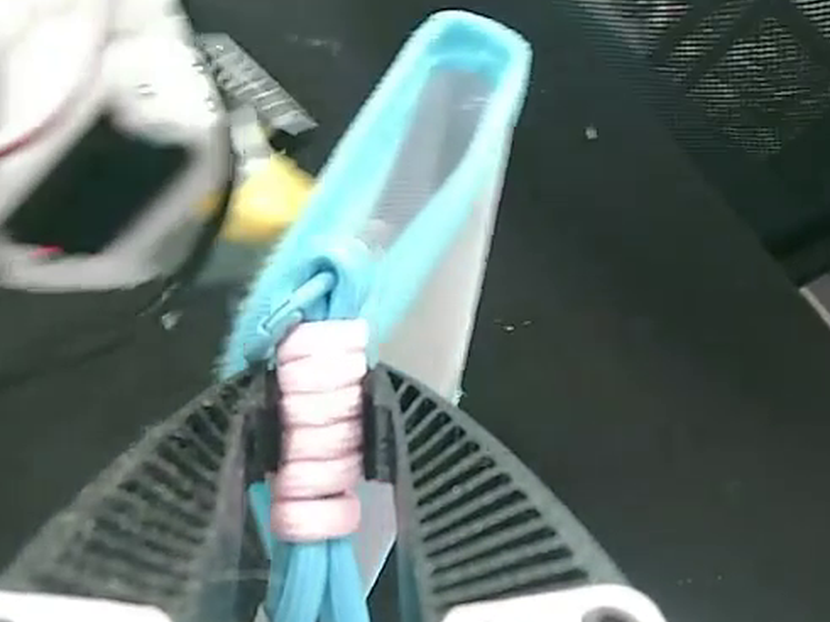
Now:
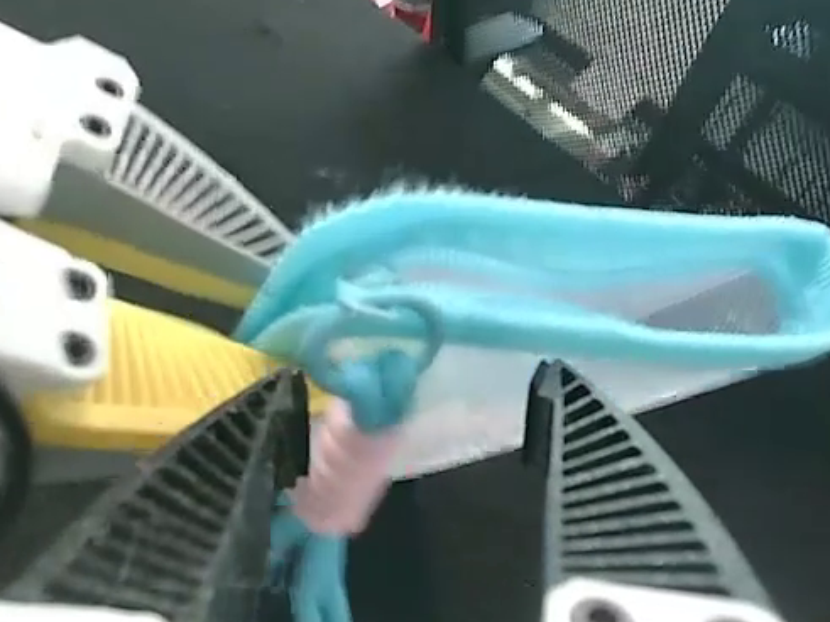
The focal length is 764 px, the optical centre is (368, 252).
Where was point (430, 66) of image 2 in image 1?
out of view
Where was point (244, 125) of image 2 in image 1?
out of view
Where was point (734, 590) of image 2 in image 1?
on the gripper
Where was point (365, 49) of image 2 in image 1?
out of view
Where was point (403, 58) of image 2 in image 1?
out of view
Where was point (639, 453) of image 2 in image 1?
on the gripper
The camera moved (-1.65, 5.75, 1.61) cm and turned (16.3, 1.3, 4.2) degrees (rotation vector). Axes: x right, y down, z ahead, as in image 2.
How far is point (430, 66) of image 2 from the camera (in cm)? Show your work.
Match in image 1: out of view, so can't triangulate
Depth by eye ≈ 57.9 cm
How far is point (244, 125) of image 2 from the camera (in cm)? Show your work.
Match in image 1: out of view, so can't triangulate
Depth by eye ≈ 46.8 cm
